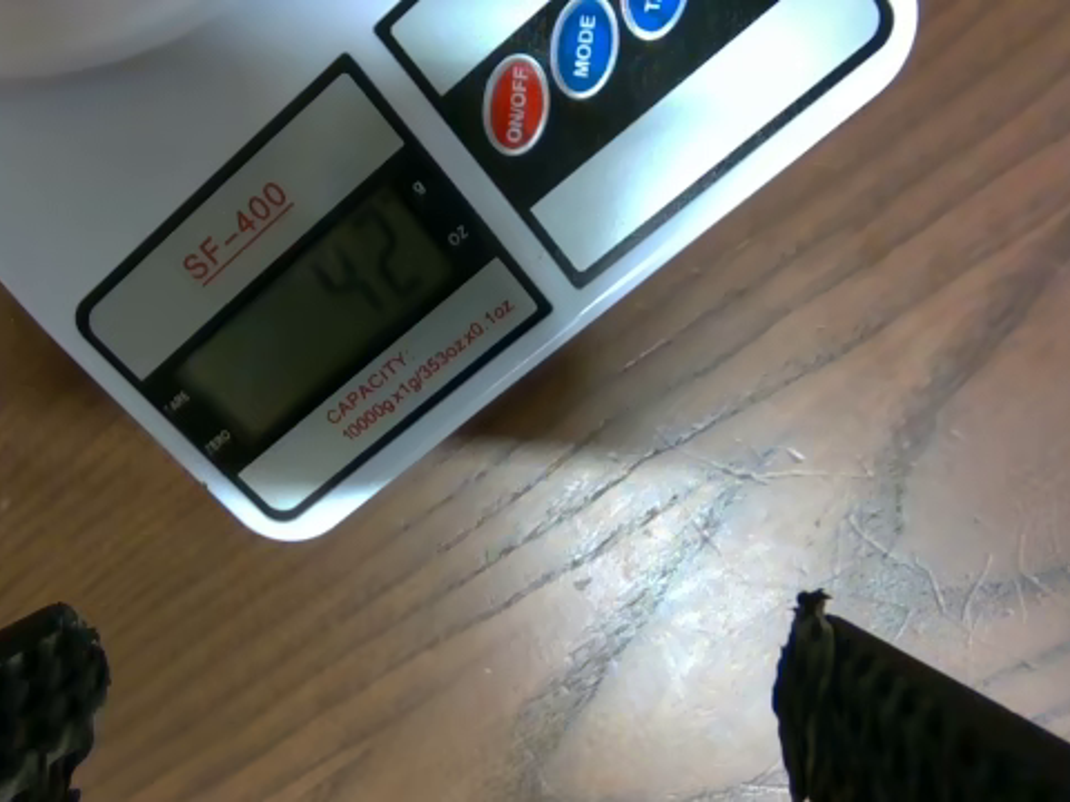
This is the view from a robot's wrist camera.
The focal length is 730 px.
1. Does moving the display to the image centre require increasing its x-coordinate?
yes
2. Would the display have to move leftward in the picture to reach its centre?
no
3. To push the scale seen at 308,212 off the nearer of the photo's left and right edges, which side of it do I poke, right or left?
right
